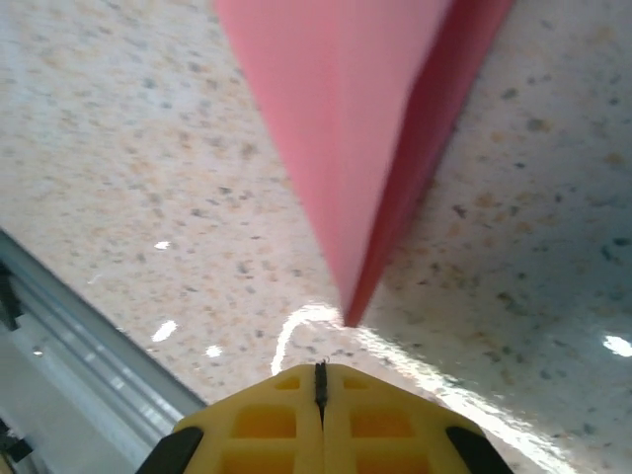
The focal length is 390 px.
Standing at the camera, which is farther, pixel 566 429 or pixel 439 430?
pixel 566 429

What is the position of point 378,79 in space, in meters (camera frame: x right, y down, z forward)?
(0.011, -0.028, 0.066)

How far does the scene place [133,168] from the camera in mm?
133

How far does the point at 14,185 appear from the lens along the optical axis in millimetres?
202

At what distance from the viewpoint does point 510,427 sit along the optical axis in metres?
0.091

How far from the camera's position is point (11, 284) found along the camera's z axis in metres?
0.285

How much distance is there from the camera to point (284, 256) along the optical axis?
0.109m

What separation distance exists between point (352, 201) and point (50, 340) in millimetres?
309

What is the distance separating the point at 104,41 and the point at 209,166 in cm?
5.0

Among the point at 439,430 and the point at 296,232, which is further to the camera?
the point at 296,232

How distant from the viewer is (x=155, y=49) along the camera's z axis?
10.4 cm

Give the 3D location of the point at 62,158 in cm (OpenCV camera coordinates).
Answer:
(-10.6, -3.4, 15.9)

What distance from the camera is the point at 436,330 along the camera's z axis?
9.1cm

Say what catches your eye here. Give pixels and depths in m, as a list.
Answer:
- paper (346,118): 0.072 m

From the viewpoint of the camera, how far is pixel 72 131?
0.480ft

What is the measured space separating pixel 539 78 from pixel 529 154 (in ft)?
0.040

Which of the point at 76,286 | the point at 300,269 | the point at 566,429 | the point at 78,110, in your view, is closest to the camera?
the point at 566,429

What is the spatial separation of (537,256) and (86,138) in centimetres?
15.1
